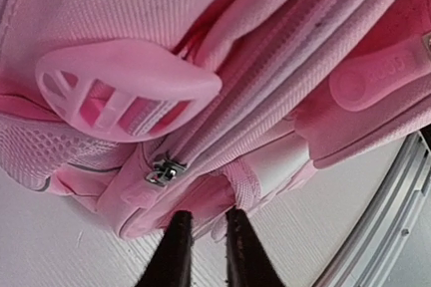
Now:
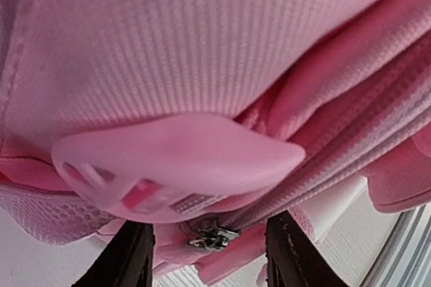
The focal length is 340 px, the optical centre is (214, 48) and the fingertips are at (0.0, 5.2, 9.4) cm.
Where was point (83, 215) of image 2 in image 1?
[57, 146]
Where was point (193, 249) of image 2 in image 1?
[149, 186]
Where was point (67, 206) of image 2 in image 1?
[44, 136]
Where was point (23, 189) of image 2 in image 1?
[8, 115]
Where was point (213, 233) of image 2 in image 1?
[164, 167]
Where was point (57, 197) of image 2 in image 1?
[35, 122]
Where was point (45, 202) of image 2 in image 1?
[25, 128]
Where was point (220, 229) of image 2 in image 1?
[170, 162]
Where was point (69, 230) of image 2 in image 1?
[41, 161]
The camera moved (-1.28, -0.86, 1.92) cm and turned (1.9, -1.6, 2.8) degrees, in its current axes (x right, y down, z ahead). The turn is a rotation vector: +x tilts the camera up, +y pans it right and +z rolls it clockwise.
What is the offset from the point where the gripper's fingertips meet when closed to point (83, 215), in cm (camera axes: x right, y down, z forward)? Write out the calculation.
In image 1: (57, 146)
Lens distortion: too large to triangulate
Depth ~ 7.8 cm
Right of the camera ~ -3.5 cm
Down from the camera ~ 4.4 cm
Offset = (right, down, depth) - fingertips = (-3.5, 4.4, 7.8) - (0.0, 5.2, 9.4) = (-3.5, -0.8, -1.6) cm
Between the fingers? maybe
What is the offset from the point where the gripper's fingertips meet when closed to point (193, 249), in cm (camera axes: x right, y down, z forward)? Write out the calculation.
In image 1: (149, 186)
Lens distortion: too large to triangulate
Depth ~ 9.5 cm
Right of the camera ~ -0.7 cm
Down from the camera ~ 6.4 cm
Offset = (right, down, depth) - fingertips = (-0.7, 6.4, 9.5) - (0.0, 5.2, 9.4) = (-0.7, 1.2, 0.1) cm
Between the fingers? maybe
